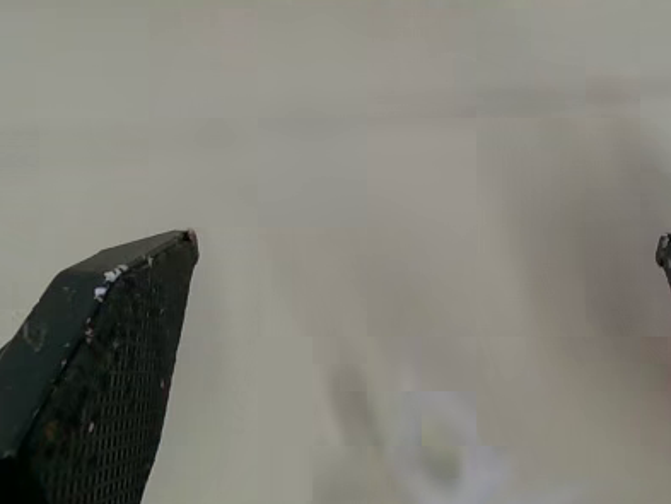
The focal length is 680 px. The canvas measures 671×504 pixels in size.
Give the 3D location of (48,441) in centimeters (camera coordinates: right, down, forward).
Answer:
(-2.5, 1.7, 6.2)

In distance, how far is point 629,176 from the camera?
0.244 metres

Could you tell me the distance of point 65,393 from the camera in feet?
0.210

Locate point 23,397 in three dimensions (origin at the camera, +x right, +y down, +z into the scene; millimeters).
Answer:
(-28, 13, 61)

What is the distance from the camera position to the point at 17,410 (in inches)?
2.37

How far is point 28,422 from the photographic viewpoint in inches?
2.34

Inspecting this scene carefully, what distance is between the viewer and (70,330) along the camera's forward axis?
0.068 m

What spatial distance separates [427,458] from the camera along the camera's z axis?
175 mm

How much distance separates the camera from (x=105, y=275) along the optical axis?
2.97 inches

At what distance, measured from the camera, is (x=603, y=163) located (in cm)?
24.6

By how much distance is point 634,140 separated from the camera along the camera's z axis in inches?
10.09
